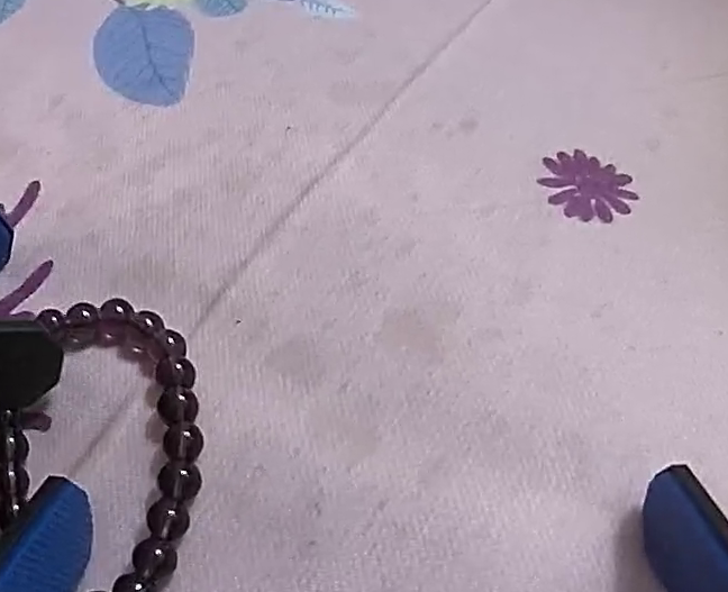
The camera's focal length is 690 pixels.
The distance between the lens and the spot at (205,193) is 16.7cm.
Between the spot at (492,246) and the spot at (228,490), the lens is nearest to the spot at (228,490).
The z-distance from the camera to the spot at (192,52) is 21.0cm.
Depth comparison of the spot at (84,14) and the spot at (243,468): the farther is the spot at (84,14).
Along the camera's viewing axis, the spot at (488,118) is 18.5cm out.
